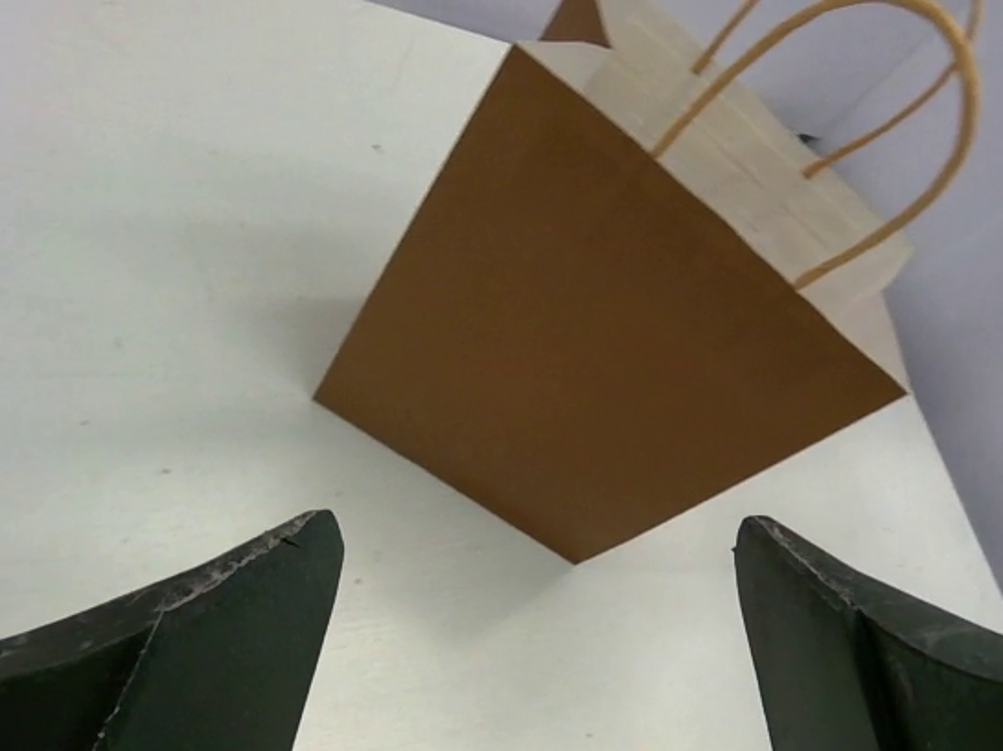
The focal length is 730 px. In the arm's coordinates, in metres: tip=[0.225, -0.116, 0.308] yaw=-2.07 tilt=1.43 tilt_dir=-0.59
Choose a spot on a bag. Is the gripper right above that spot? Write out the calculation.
Bag: pixel (580, 339)
Going straight down, the gripper lands at: (261, 723)
Offset right in the image: about 0.081 m
Offset up in the image: about 0.157 m
Image right, in the arm's axes = (cos(yaw), sin(yaw)) = (cos(-2.07), sin(-2.07)) = (-0.479, -0.878)
Image up, in the arm's axes = (-sin(yaw), cos(yaw)) = (0.878, -0.479)
Move = offset right * image right + offset up * image up = 0.081 * (-0.479, -0.878) + 0.157 * (0.878, -0.479) = (0.099, -0.146) m
Goal = tip + move = (0.225, -0.116) + (0.099, -0.146) = (0.324, -0.262) m
Length of the move = sqrt(0.099^2 + (-0.146)^2) = 0.176 m
Lined up (within 0.02 m)? 0.176 >= 0.02, so no
